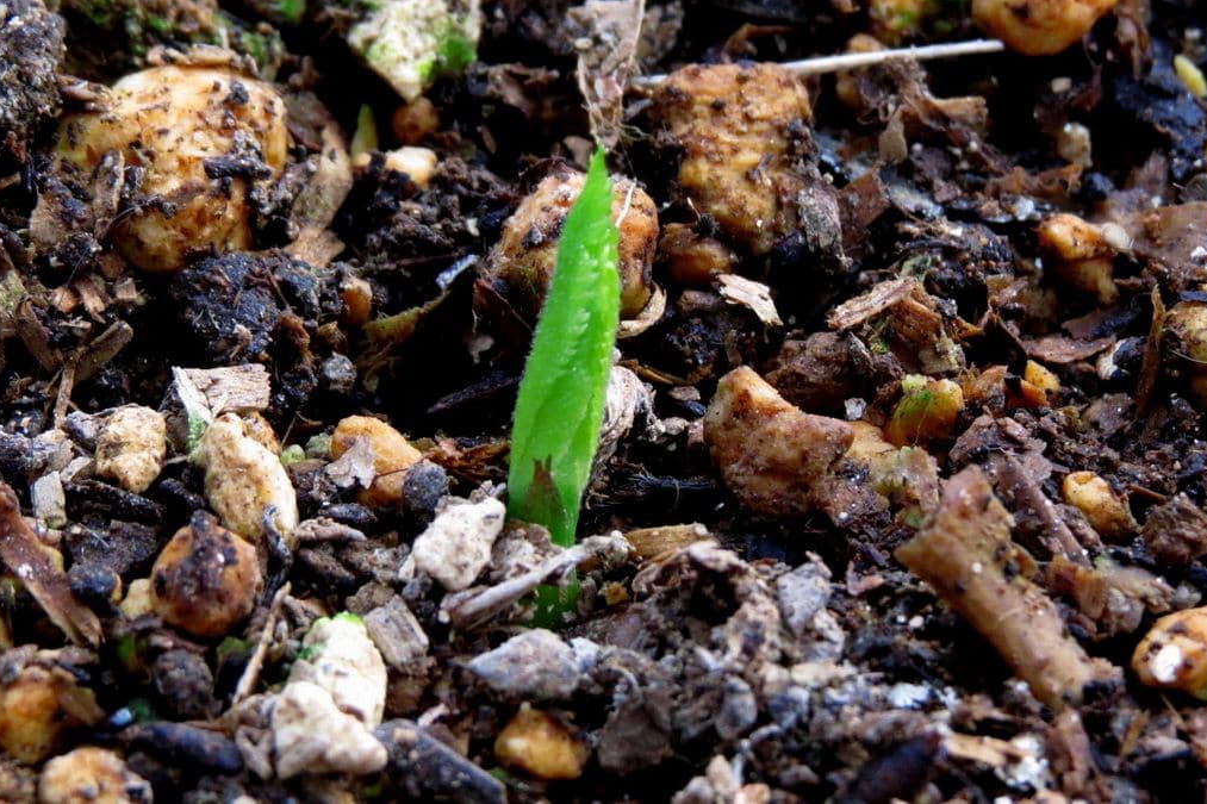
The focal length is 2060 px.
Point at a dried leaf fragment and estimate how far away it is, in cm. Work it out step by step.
Location: (1002, 594)
Edge pixels: (939, 503), (1082, 699)
Size in the image = √((1082 - 939)² + (699 - 503)²) = 243 px
Physical size ≈ 1.4 cm
Distance = focal length · physical size / size in the image = 2060 · 1.4 / 243 = 11.9 cm
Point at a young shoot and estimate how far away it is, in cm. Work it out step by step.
Location: (570, 366)
Edge pixels: (552, 537), (603, 151)
Size in the image = √((603 - 552)² + (537 - 151)²) = 389 px
Physical size ≈ 2.3 cm
Distance = focal length · physical size / size in the image = 2060 · 2.3 / 389 = 12.2 cm
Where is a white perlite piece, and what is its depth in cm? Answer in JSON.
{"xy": [422, 18], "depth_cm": 15.9}
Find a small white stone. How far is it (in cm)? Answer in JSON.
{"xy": [344, 667], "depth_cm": 11.6}
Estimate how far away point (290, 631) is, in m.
0.12
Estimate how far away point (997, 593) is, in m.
0.12
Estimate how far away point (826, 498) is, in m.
0.13
